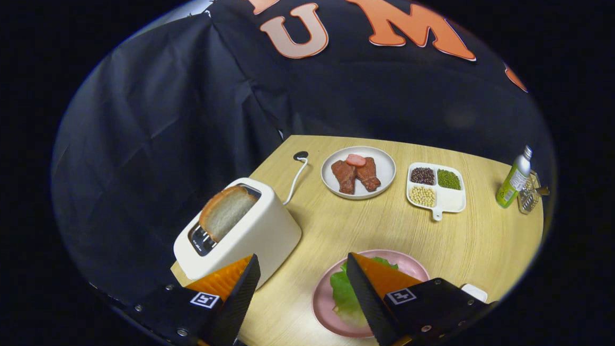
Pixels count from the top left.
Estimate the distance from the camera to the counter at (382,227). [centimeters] 33.1 centimetres
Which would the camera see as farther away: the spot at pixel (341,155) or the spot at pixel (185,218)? The spot at pixel (185,218)
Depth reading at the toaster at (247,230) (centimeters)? 22.2 centimetres
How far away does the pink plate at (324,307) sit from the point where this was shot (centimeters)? 20.7 centimetres
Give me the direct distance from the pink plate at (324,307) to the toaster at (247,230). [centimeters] 20.2 centimetres
